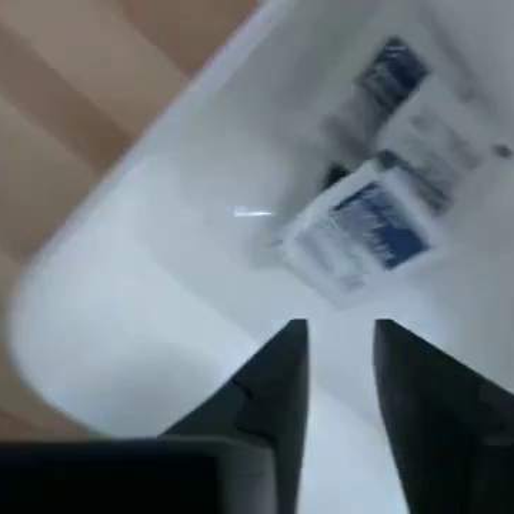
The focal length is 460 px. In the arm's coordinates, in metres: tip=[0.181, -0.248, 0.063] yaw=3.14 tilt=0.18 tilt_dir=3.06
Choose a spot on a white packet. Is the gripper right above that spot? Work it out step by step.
White packet: pixel (359, 237)
Where the gripper would land: (300, 242)
Error right in the picture ≈ 0.022 m
Error up in the picture ≈ 0.002 m
Picture right, in the arm's axes = (cos(yaw), sin(yaw)) = (cos(3.14), sin(3.14)) = (-1.000, 0.002)
Picture up, in the arm's axes = (-sin(yaw), cos(yaw)) = (-0.002, -1.000)
Move = error right * picture right + error up * picture up = 0.022 * (-1.000, 0.002) + 0.002 * (-0.002, -1.000) = (-0.022, -0.002) m
Goal = tip + move = (0.181, -0.248) + (-0.022, -0.002) = (0.159, -0.250) m
Length of the move = sqrt((-0.022)^2 + (-0.002)^2) = 0.022 m
Lined up (within 0.02 m)? 0.022 >= 0.02, so no
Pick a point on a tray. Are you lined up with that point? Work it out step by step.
Tray: pixel (123, 343)
Where the gripper would land: (300, 242)
Error right in the picture ≈ -0.070 m
Error up in the picture ≈ -0.043 m
Picture right, in the arm's axes = (cos(yaw), sin(yaw)) = (cos(3.14), sin(3.14)) = (-1.000, 0.002)
Picture up, in the arm's axes = (-sin(yaw), cos(yaw)) = (-0.002, -1.000)
Move = error right * picture right + error up * picture up = -0.070 * (-1.000, 0.002) + (-0.043) * (-0.002, -1.000) = (0.070, 0.043) m
Goal = tip + move = (0.181, -0.248) + (0.070, 0.043) = (0.251, -0.205) m
Length of the move = sqrt(0.070^2 + 0.043^2) = 0.082 m
Lined up (within 0.02 m)? 0.082 >= 0.02, so no
